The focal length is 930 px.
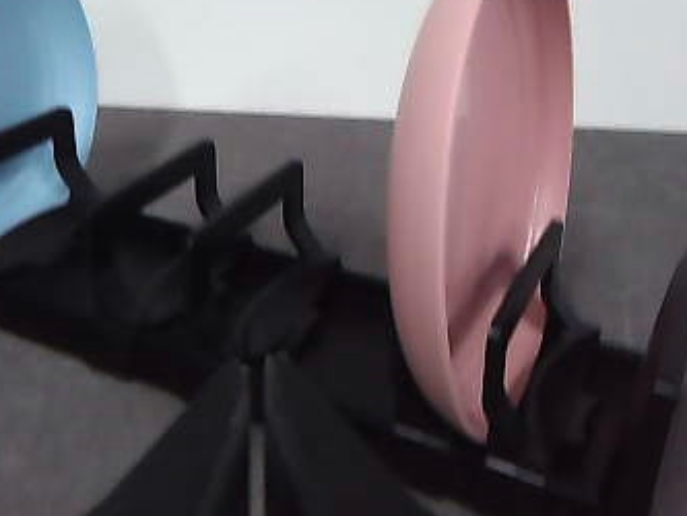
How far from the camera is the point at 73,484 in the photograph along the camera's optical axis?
0.361 m

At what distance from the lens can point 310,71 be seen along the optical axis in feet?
2.405

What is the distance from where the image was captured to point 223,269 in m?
0.470

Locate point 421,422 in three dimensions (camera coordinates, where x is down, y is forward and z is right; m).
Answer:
(0.062, 0.368, 0.029)

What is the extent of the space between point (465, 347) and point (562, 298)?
0.081m

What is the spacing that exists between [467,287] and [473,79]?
3.49 inches

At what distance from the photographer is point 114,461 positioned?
1.229 feet

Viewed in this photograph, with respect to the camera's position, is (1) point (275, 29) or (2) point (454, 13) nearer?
(2) point (454, 13)

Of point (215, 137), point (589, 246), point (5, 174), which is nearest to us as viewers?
point (5, 174)

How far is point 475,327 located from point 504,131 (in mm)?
91

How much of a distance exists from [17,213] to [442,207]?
0.303 m

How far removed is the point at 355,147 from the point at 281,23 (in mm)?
119

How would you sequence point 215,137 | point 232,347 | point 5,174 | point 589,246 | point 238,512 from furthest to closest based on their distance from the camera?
point 215,137 > point 589,246 > point 5,174 > point 232,347 > point 238,512

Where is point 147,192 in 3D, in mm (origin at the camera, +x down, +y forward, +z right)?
(-30, 435, -93)

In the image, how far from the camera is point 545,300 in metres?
0.437

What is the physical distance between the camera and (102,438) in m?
0.385

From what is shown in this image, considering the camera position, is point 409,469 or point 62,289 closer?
point 409,469

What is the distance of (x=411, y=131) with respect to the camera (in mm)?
289

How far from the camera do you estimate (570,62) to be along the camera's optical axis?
0.442 meters

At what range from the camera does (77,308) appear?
1.406 ft

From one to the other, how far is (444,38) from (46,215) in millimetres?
292

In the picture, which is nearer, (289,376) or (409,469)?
(289,376)

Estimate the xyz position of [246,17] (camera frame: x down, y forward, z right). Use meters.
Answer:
(-0.187, 0.711, -0.075)
